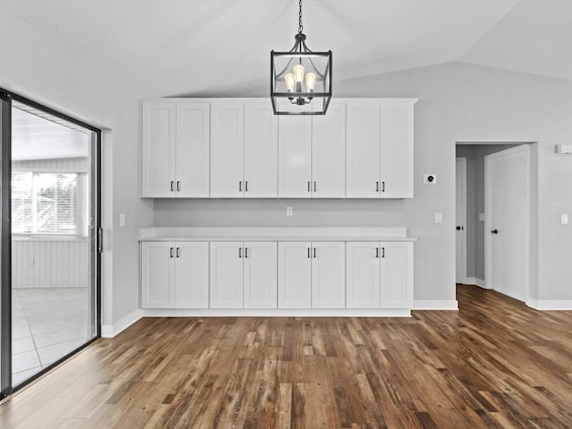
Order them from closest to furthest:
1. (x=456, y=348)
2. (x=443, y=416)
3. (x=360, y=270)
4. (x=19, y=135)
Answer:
(x=443, y=416)
(x=19, y=135)
(x=456, y=348)
(x=360, y=270)

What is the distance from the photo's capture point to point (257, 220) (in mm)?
5021

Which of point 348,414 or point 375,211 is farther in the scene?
point 375,211

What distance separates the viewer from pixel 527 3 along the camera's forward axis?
3.54 metres

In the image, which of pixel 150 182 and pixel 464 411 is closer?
pixel 464 411

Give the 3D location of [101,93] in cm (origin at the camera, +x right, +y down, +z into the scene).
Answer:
(-180, -119, 372)

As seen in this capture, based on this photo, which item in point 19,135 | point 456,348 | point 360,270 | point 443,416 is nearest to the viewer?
point 443,416

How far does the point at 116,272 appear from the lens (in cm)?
400

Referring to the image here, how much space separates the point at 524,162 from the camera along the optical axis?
5.23m

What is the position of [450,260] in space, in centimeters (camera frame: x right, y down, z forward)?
(217, 60, 491)

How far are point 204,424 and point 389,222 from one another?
350cm

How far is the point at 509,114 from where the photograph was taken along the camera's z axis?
4.94m

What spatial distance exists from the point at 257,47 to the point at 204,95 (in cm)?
125

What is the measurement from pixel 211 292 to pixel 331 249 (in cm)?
152

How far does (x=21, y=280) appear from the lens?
9.26ft

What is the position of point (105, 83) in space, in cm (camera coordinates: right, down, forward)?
(-180, -131, 380)

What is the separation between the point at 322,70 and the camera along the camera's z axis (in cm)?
430

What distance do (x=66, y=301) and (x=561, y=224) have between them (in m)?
5.81

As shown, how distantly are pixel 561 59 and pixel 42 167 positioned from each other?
5.60m

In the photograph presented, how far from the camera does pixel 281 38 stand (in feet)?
12.6

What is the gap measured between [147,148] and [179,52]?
4.61ft

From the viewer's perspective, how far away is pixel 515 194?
17.9 ft

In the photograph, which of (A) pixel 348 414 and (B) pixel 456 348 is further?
(B) pixel 456 348
